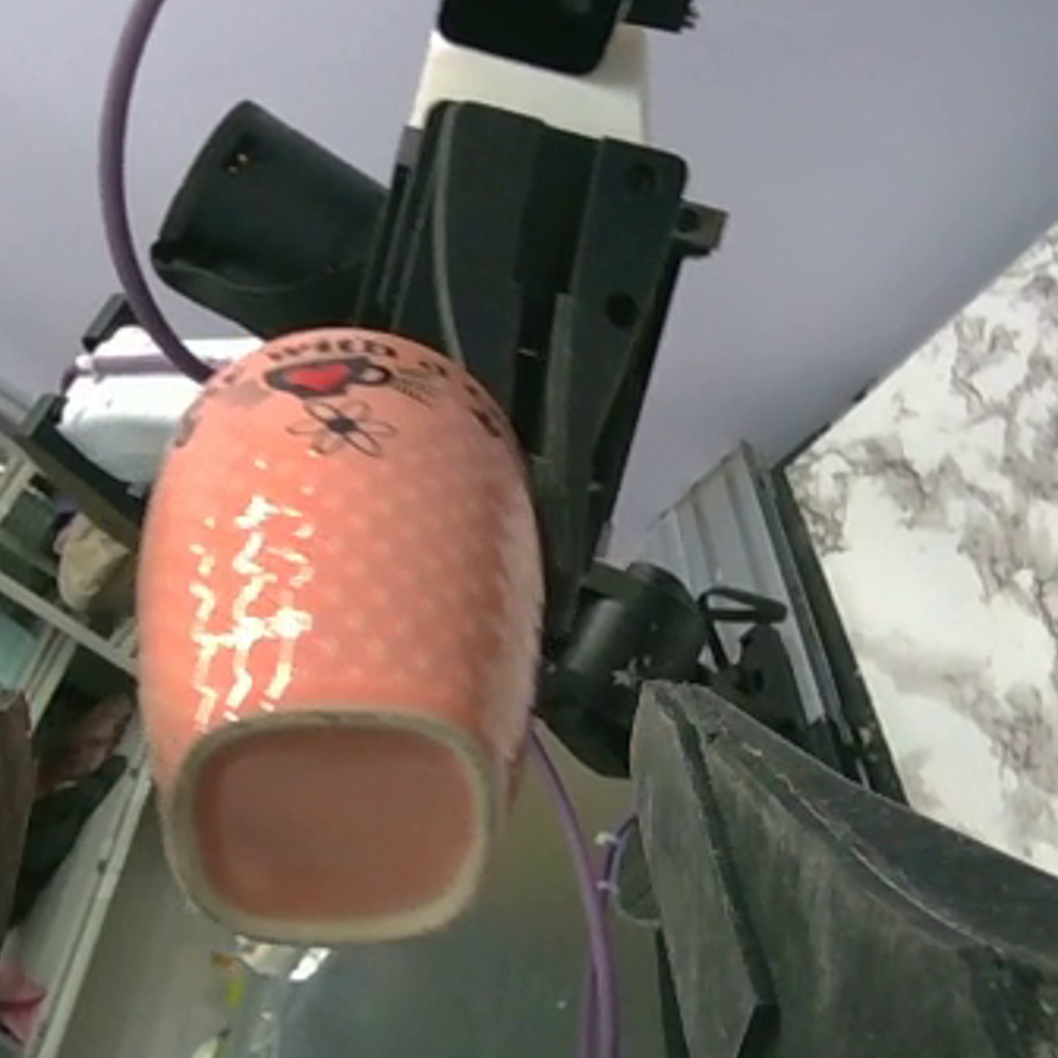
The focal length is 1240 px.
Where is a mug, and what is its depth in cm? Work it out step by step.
Position in the image: (338, 549)
Edges: (140, 637), (540, 637)
Size in pixels = 540 - 140 = 400 px
True size ≈ 5.8 cm
Depth = focal length * true size / size in pixels = 1240 * 5.8 / 400 = 18.0 cm
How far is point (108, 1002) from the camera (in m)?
2.408
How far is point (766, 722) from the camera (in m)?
0.620
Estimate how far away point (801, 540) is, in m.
0.725
